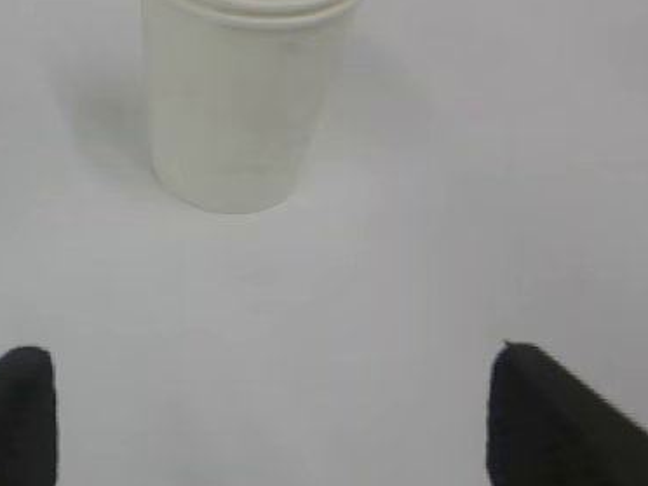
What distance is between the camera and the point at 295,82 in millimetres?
238

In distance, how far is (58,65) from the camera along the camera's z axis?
315 mm

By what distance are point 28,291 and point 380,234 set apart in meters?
0.113

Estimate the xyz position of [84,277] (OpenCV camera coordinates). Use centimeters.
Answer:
(-7.0, 1.0, 24.8)

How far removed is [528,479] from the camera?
105 mm

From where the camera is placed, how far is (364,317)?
0.258 metres

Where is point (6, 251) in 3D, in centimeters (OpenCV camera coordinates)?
(-9.4, 0.3, 24.8)

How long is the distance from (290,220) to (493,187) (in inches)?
3.09

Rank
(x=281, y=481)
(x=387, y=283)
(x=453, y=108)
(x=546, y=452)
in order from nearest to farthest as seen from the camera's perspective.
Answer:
(x=546, y=452), (x=281, y=481), (x=387, y=283), (x=453, y=108)

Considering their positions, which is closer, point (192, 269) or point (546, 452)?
point (546, 452)

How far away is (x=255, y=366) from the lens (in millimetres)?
238

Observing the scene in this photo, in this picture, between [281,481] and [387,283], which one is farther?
[387,283]

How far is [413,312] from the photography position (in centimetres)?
26.2

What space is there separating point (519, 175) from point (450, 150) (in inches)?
1.03

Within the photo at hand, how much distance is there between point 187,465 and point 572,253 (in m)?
0.150

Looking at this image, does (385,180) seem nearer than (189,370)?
No

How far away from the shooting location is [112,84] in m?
0.313

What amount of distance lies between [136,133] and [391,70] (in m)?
0.113

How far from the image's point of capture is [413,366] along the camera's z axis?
0.248m

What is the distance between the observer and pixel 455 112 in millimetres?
339

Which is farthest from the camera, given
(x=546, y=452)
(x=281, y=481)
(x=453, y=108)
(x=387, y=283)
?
(x=453, y=108)

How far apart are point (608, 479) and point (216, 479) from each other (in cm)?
14.0

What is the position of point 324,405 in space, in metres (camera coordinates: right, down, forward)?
(0.000, 0.043, 0.233)
